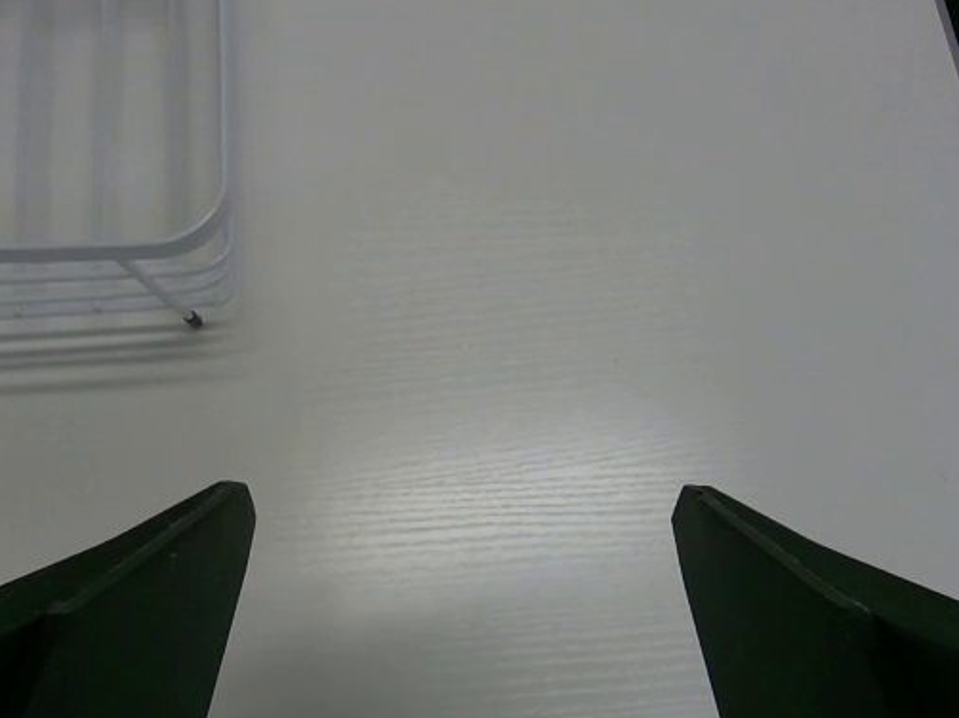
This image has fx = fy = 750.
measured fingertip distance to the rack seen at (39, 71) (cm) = 32
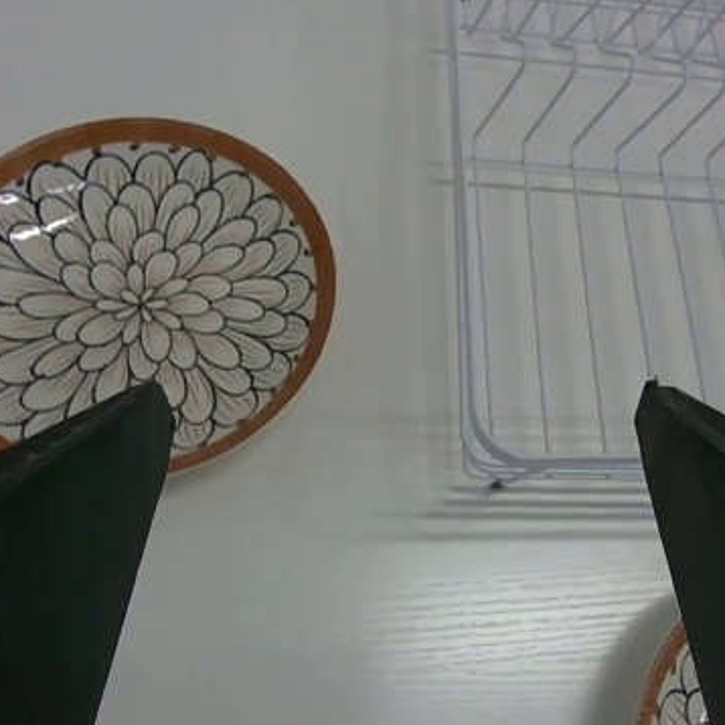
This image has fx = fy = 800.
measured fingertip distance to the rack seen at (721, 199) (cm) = 43
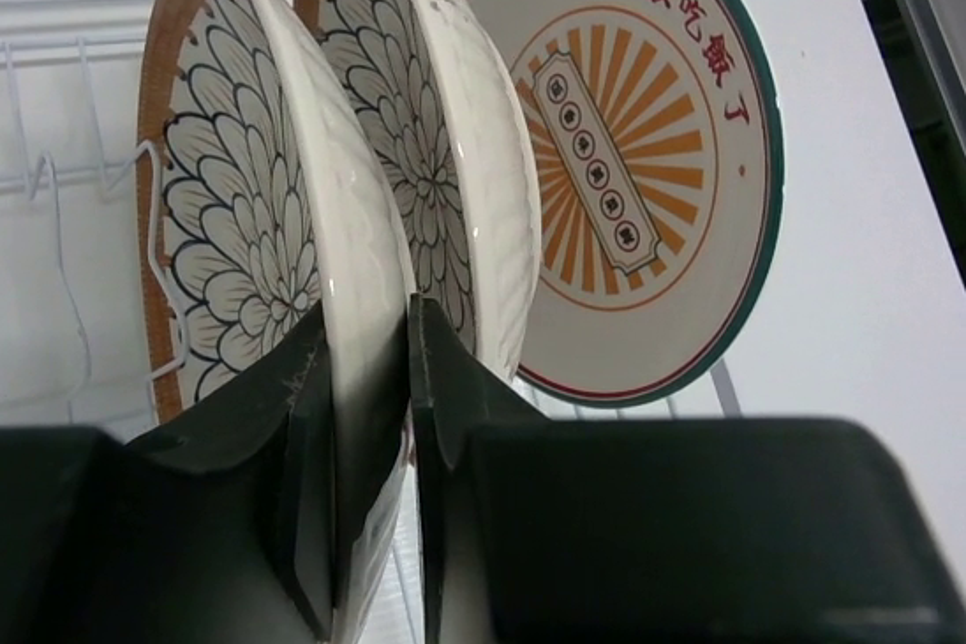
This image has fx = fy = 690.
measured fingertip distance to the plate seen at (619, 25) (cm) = 16
